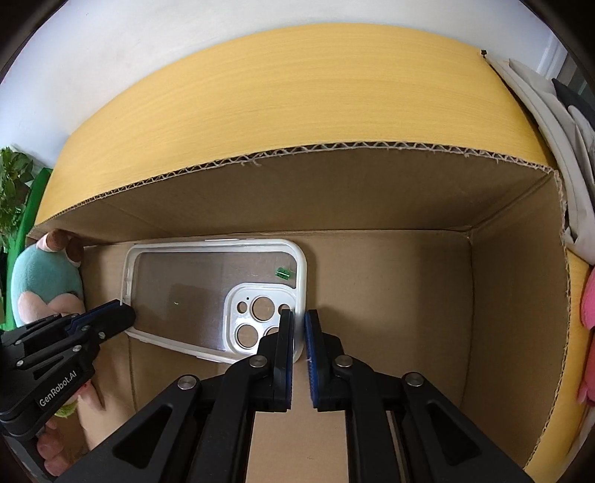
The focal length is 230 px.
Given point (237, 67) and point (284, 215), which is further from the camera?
point (237, 67)

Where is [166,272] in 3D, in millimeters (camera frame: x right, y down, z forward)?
(-98, 13, 154)

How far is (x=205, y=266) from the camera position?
0.147m

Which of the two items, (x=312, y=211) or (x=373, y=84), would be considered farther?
(x=373, y=84)

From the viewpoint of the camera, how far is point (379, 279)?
127mm

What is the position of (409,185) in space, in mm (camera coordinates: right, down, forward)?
(46, -28, 81)

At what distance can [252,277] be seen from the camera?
0.137m

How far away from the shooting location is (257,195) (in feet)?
0.311

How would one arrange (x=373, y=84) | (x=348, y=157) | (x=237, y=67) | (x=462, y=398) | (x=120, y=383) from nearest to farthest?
(x=348, y=157) → (x=462, y=398) → (x=120, y=383) → (x=373, y=84) → (x=237, y=67)

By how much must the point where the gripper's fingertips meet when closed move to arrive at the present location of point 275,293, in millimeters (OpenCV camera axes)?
(-12, -14, 2)

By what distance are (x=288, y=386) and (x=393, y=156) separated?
83 mm

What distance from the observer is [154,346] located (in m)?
0.146

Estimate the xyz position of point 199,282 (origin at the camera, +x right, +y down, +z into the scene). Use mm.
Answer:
(-66, 18, 146)

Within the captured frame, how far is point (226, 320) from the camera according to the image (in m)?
0.133

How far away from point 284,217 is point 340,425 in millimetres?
131

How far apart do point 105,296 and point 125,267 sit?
0.050m

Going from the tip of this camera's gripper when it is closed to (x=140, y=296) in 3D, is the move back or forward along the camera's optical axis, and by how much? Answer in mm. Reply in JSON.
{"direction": "forward", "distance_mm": 27}

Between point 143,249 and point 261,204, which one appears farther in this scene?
point 143,249

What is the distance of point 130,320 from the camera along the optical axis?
0.145 metres

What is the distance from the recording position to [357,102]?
17.2 cm

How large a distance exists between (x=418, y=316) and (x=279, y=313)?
3.28 inches

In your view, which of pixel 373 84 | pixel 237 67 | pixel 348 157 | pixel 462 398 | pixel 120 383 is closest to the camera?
pixel 348 157

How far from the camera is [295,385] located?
4.81 inches

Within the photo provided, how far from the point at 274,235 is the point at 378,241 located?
0.210 ft

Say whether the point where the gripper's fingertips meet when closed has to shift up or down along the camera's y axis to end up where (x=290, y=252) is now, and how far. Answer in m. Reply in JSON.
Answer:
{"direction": "up", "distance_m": 0.038}

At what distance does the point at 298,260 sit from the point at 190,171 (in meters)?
0.075

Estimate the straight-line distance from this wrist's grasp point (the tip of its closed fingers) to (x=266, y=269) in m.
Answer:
0.034
